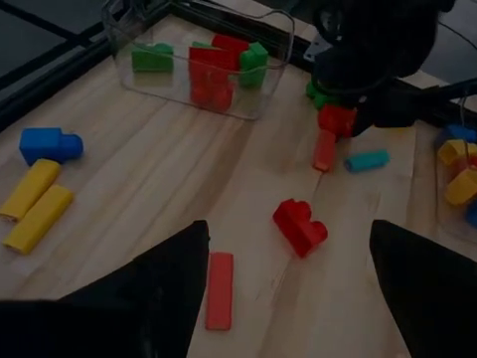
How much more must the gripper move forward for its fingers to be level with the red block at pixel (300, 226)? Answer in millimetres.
233 millimetres
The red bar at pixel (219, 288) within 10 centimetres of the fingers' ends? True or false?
False
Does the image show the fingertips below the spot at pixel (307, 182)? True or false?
True
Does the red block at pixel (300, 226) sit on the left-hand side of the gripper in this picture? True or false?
False
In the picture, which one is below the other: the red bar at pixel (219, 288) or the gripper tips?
The red bar at pixel (219, 288)
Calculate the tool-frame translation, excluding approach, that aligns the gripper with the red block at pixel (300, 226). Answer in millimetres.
Right 29 millimetres / down 118 millimetres
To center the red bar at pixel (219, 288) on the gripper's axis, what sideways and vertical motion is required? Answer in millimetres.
Left 58 millimetres / down 157 millimetres
